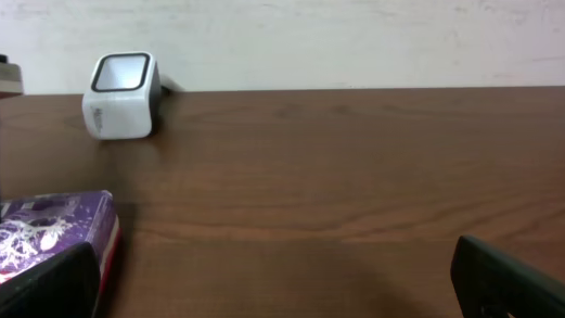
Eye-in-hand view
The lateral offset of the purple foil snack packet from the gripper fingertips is 6 inches left.
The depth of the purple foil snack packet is 10 inches.
